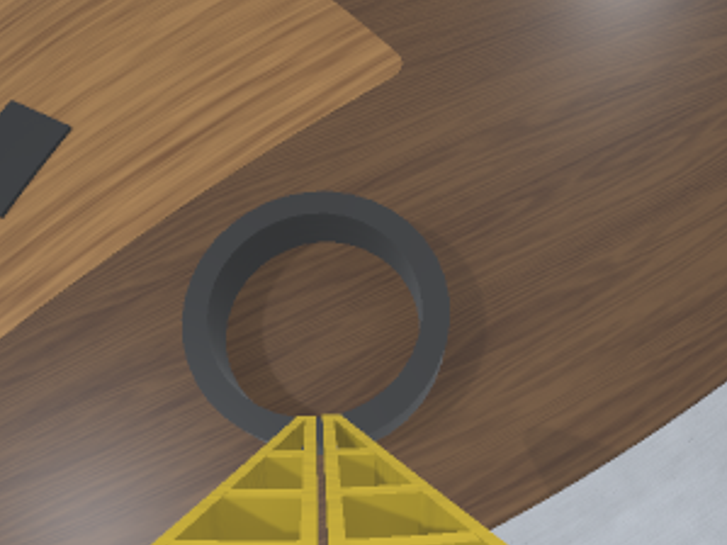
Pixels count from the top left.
Query: Please report the distance between the lens and pixel (x=669, y=390). Report lengths in centimeters.
Result: Maybe 20.0 centimeters.
Query: Can you tell me whether the tile located at (x=8, y=156) or pixel (x=387, y=225) is closer to the camera?
Result: Pixel (x=387, y=225), by the look of it.
Query: Compute the depth of pixel (x=54, y=519) in camera coordinates. Report lengths in centimeters.
Result: It's 19.3 centimeters away.
Query: Compute the depth of pixel (x=489, y=57) in camera coordinates. Report lengths in centimeters.
Result: It's roughly 27.2 centimeters from the lens.
